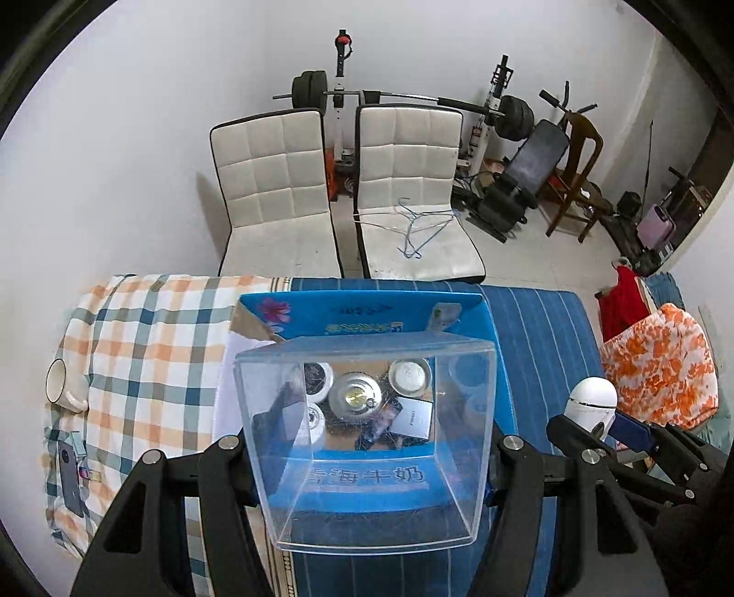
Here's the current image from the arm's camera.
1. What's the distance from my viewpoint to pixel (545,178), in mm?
1399 mm
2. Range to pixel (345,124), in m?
1.695 m
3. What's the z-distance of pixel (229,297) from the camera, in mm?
469 mm
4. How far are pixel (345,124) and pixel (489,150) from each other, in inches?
44.9 in
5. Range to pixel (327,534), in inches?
2.6 in
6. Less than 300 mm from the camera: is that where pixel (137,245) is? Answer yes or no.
no
